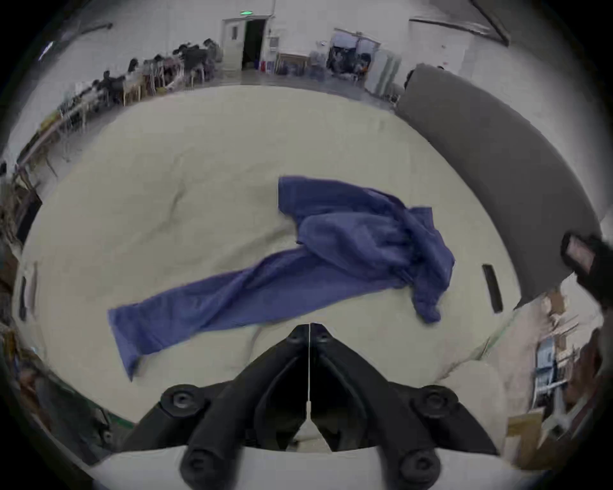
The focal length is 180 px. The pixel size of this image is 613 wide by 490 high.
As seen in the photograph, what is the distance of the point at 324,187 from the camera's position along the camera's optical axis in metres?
0.274

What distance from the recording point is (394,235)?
0.263m

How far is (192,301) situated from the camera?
19.3 centimetres

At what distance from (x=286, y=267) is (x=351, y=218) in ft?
0.377

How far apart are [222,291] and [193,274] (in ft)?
0.159

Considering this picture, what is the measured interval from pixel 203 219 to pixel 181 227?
38 millimetres

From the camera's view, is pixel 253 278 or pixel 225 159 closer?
pixel 253 278

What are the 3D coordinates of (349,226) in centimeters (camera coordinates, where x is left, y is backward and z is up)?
(-5.8, -24.3, 2.6)

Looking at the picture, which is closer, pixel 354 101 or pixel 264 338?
pixel 264 338

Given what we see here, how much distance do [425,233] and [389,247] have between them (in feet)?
0.215

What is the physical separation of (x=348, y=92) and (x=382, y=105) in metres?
1.020

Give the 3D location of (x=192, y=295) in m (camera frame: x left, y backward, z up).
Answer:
(0.145, -0.197, -0.064)

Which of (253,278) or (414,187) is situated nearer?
(253,278)

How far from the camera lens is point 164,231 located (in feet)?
0.745

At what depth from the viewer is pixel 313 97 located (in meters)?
0.726

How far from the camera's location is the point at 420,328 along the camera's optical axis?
9.86 inches

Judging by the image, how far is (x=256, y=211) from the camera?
0.285 meters

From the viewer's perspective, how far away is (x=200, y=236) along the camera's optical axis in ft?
0.788

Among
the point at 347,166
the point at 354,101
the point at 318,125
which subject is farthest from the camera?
the point at 354,101

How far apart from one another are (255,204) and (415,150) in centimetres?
77.2

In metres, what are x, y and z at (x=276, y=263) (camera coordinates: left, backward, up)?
(0.040, -0.234, -0.023)

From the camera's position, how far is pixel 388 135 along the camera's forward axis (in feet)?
2.127

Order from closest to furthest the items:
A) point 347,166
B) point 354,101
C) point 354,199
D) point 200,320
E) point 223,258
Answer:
1. point 200,320
2. point 223,258
3. point 354,199
4. point 347,166
5. point 354,101
